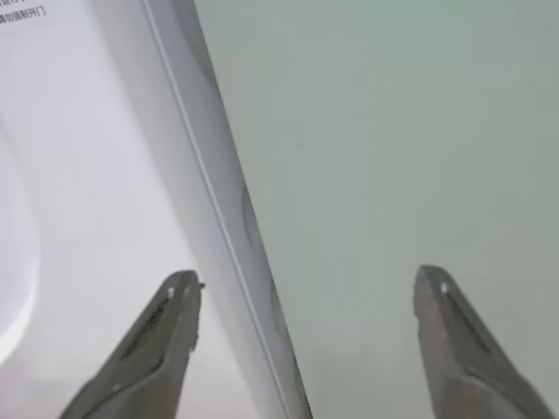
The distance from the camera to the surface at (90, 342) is 344 millimetres.
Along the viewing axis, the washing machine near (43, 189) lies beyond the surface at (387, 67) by 55 millimetres.
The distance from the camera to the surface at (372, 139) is 235 millimetres.
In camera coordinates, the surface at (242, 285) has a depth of 317 millimetres.
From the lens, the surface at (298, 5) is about 202 millimetres away.
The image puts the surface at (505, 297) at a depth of 288 millimetres.
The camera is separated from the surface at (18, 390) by 389 millimetres.
